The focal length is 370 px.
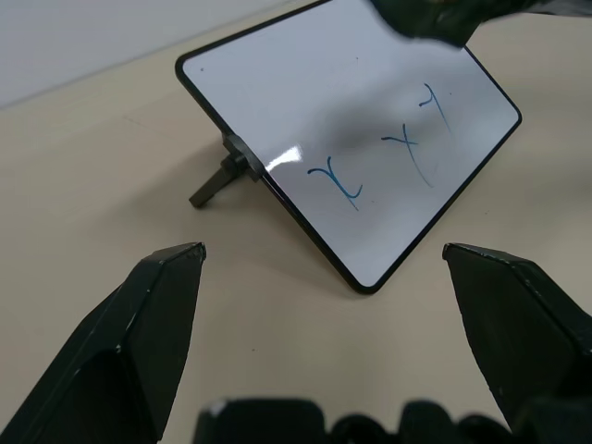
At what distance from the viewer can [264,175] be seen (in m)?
0.227

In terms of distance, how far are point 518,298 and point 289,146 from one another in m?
0.189

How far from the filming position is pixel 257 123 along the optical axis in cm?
23.6

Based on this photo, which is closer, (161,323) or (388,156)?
(161,323)

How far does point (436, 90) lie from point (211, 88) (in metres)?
0.202

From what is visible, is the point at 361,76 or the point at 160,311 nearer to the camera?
the point at 160,311

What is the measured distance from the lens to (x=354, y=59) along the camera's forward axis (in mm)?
290

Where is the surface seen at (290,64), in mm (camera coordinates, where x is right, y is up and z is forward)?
(-3, 115, 262)

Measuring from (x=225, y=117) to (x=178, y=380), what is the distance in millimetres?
182

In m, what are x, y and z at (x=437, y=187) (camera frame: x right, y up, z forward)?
(0.112, 0.029, 0.288)

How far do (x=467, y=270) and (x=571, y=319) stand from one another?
0.029 m

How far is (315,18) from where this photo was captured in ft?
0.942

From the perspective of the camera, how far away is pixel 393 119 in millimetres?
290

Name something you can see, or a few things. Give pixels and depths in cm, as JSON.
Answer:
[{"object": "side knob", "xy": [215, 185], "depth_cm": 25.2}]

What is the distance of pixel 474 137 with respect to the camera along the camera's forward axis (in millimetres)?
326

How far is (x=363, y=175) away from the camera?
0.261m

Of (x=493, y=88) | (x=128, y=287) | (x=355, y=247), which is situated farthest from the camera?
(x=493, y=88)

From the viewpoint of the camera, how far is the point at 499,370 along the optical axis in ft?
0.249
